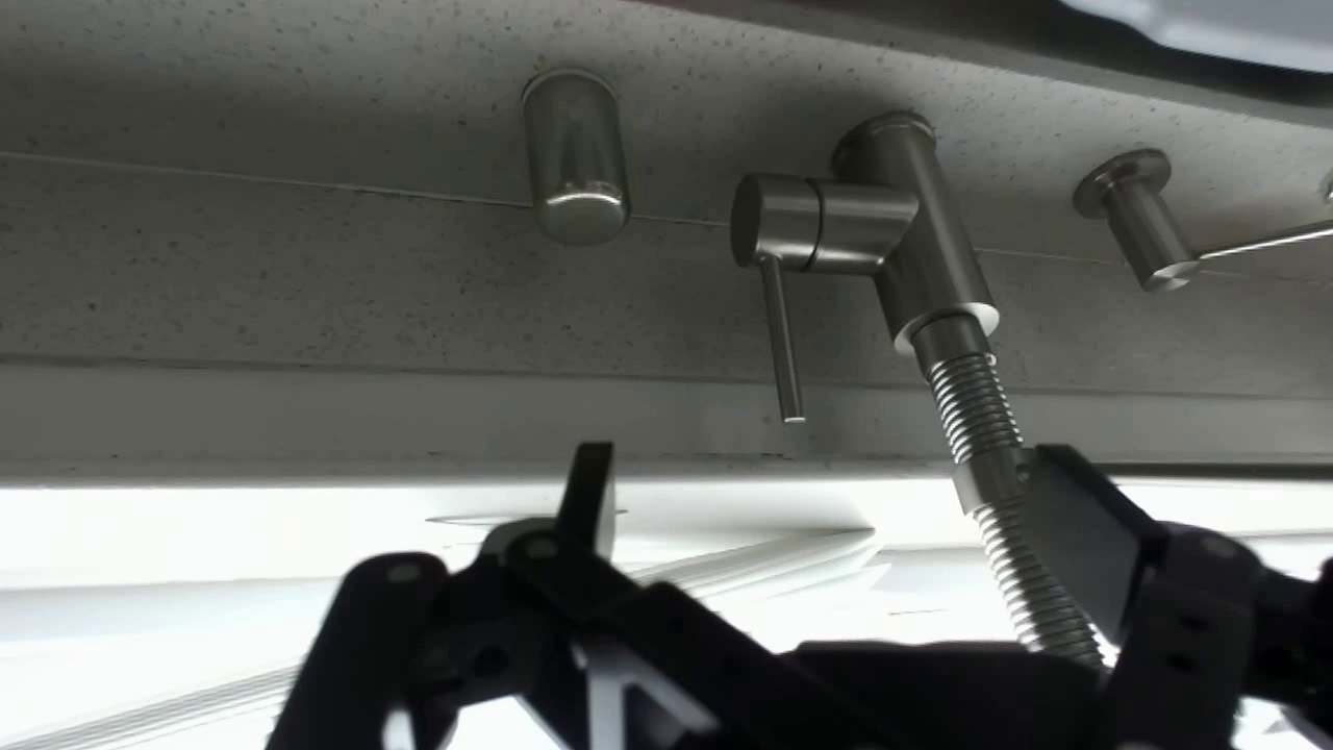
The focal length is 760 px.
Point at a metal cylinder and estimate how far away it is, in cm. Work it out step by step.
Location: (575, 155)
Endpoints: (565, 69), (585, 245)
Apparent span = √((585 − 565)² + (245 − 69)²) = 177 px
Actual span ≈ 8.0 cm
Distance from the camera = focal length × actual span / apparent span = 760 × 8.0 / 177 = 34.4 cm
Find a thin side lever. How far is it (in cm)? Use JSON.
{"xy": [781, 340], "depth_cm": 33.5}
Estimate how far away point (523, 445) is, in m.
0.341
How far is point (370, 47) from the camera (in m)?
0.320
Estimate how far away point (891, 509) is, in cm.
37.7
